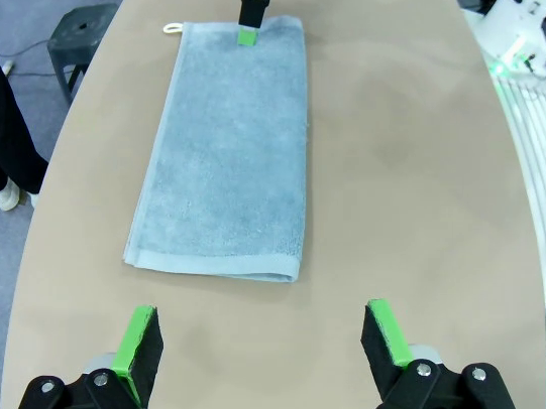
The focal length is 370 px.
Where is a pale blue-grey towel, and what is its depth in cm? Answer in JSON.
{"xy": [232, 154], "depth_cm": 38.7}
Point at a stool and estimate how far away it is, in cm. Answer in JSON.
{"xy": [91, 35], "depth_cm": 111.2}
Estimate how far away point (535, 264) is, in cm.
35.0
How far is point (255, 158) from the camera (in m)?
0.386
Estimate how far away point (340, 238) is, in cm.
35.7
